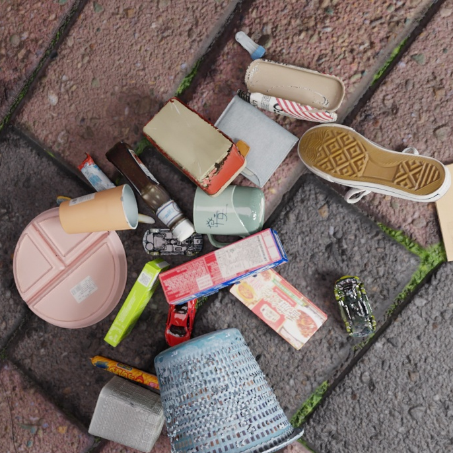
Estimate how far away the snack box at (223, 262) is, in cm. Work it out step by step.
Edge pixels: (164, 292), (281, 243)
Actual size ~ 21.0 cm
Size in pixels = sqrt((281 - 164)**2 + (292 - 243)**2) = 127 px
Focal length ~ 610 px
Distance = focal length * actual size / size in pixels = 610 * 21.0 / 127 = 100.9 cm
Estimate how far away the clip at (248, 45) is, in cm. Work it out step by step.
Edge pixels: (237, 32), (262, 57)
Actual size ~ 5.9 cm
Size in pixels = sqrt((262 - 237)**2 + (57 - 32)**2) = 35 px
Distance = focal length * actual size / size in pixels = 610 * 5.9 / 35 = 102.8 cm
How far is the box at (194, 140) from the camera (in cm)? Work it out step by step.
Edge pixels: (158, 112), (233, 180)
Actual size ~ 16.3 cm
Size in pixels = sqrt((233 - 158)**2 + (180 - 112)**2) = 101 px
Distance = focal length * actual size / size in pixels = 610 * 16.3 / 101 = 98.4 cm
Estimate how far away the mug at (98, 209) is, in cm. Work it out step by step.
Edge pixels: (61, 224), (137, 205)
Actual size ~ 13.6 cm
Size in pixels = sqrt((137 - 61)**2 + (224 - 205)**2) = 78 px
Distance = focal length * actual size / size in pixels = 610 * 13.6 / 78 = 106.4 cm
